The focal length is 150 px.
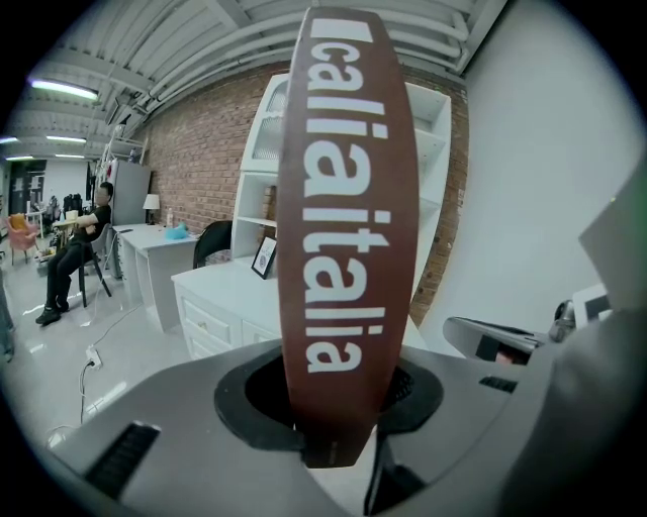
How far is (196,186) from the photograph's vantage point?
1.16 m

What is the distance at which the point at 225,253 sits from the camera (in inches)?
32.37

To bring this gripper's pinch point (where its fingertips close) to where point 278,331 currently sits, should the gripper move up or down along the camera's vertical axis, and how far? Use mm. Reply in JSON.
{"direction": "down", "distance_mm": 157}

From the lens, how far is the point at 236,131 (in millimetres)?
976

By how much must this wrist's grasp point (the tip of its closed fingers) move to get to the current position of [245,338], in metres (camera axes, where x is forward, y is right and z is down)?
(0.335, -0.274, 0.211)

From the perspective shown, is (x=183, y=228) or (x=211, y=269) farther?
(x=183, y=228)

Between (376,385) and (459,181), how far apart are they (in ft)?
4.09

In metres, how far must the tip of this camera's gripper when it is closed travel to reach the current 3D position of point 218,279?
0.67

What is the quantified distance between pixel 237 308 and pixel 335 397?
0.50 meters

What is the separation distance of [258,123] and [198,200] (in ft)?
3.42

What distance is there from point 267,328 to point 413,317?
1018 mm

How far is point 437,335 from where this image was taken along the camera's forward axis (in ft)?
2.49

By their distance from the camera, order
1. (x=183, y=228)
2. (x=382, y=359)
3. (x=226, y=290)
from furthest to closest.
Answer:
1. (x=183, y=228)
2. (x=226, y=290)
3. (x=382, y=359)

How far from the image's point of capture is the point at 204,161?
1088mm

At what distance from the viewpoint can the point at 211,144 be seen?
3.423 ft

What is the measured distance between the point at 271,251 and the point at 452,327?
0.70 meters

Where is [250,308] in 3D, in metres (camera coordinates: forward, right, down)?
(0.476, -0.253, 0.165)

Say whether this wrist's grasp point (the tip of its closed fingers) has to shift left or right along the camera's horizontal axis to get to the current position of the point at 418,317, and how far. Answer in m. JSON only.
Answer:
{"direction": "right", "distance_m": 0.672}

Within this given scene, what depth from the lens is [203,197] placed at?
116.0cm

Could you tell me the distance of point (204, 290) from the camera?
1.597 ft

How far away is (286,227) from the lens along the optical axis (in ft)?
0.16

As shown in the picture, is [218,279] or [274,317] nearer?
[274,317]

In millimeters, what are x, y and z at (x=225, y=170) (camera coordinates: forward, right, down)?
(1062, -845, -773)

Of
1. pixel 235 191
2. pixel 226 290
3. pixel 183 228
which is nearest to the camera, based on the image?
pixel 226 290

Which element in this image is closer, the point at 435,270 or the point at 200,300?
the point at 200,300

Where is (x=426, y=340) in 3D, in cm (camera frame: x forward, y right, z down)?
(85.5, 68.7, 55.0)

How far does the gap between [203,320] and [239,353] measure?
2.029 ft
